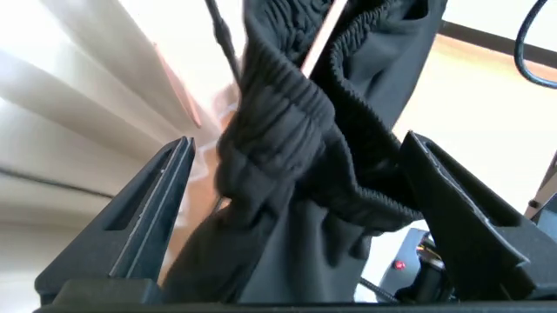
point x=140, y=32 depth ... 29 in
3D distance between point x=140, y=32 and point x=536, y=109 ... 65 in
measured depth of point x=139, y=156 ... 40 in
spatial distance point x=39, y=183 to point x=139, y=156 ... 15 in
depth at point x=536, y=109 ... 50 in
